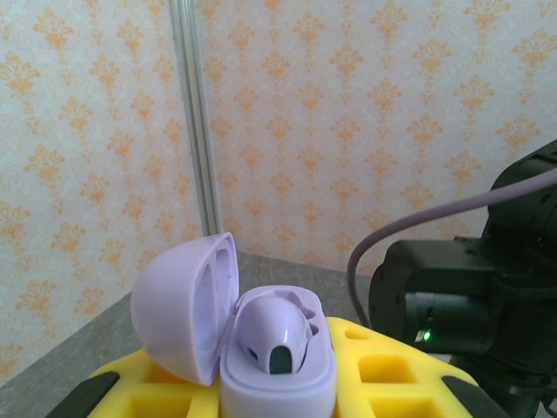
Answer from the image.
### For someone standing across from the camera and looking straight back at it, is the lilac earbud seen at (275, 333) to the left or right of the lid? Answer in JSON.
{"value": "left"}

### With image x growing to the right, if the target is the lilac earbud seen at (275, 333) and the gripper is at the lid, is the error (target x minus gripper x) positive or negative? Answer in JSON.
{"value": "positive"}

